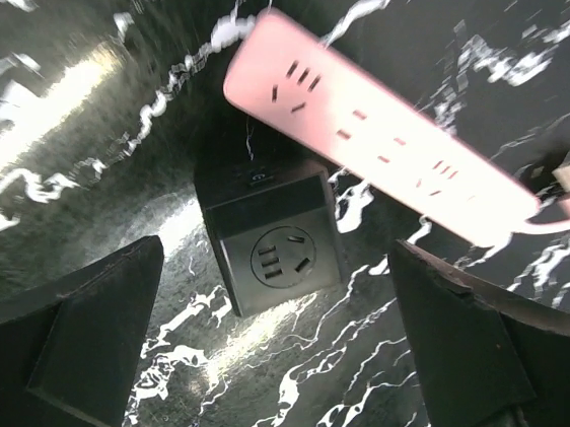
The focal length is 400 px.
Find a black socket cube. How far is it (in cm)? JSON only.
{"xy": [275, 254], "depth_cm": 17.6}
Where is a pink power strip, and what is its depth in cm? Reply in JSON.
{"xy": [382, 142], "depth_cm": 20.7}
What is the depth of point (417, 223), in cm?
26.7
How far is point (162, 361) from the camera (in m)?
0.25
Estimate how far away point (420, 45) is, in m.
0.23
